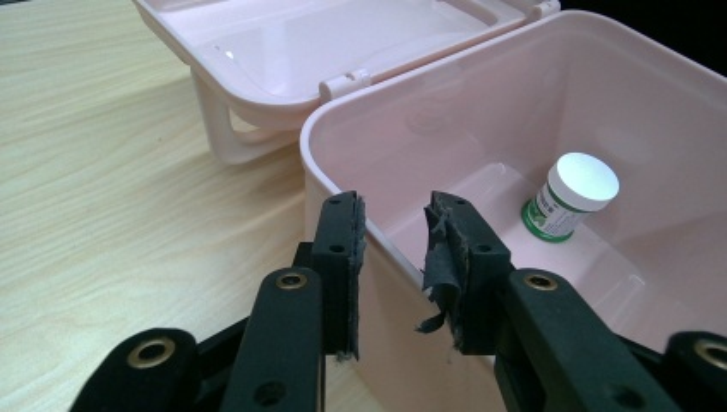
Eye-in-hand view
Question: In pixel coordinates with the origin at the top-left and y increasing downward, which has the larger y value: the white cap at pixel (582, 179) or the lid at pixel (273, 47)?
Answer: The white cap

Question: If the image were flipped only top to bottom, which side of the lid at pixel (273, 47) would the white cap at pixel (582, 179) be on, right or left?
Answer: Right

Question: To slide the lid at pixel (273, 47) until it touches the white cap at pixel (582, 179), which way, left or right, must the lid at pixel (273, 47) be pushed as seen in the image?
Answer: Right

